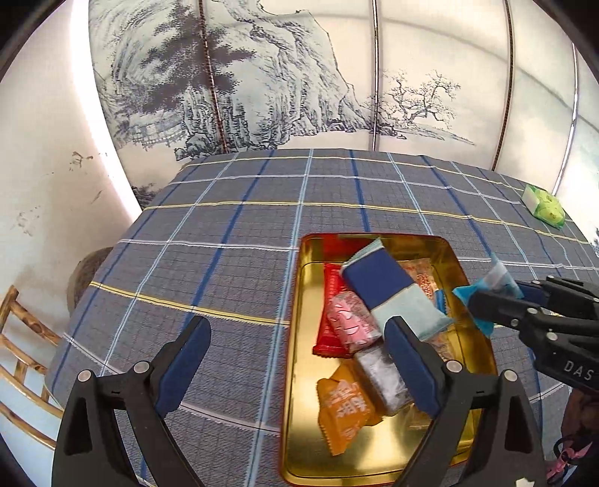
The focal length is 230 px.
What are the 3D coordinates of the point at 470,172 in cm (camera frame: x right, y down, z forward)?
(48.6, -23.2, 48.5)

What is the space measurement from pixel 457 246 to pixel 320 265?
21.9 centimetres

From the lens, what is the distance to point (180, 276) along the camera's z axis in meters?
0.28

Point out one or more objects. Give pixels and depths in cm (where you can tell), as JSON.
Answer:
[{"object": "red packet", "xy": [331, 300], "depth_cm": 19.4}, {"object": "open gold tin", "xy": [296, 356]}, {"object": "silver-grey packet", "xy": [382, 375], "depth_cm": 15.6}, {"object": "orange packet", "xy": [344, 408], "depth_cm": 13.4}, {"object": "pink sweet", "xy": [350, 322], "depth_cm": 17.9}, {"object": "blue-grey plaid cloth", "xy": [210, 270], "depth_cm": 28.9}]

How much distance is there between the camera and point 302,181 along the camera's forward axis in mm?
440

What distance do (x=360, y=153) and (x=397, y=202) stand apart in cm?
24.2

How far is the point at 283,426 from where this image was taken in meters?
0.12

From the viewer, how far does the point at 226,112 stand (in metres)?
0.60

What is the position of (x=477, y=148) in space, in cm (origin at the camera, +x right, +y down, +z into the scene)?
(63.4, -37.7, 56.3)

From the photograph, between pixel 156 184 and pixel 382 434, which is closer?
pixel 382 434

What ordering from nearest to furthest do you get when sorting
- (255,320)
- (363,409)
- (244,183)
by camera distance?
(363,409)
(255,320)
(244,183)

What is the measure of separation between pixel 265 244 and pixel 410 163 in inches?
17.20

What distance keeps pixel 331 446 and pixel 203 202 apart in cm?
43.4

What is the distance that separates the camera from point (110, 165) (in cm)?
69.1

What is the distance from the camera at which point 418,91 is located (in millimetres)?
501

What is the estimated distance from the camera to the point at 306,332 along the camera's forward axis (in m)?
0.22

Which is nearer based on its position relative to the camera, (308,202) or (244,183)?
(308,202)

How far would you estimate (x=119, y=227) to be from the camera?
81.0 centimetres
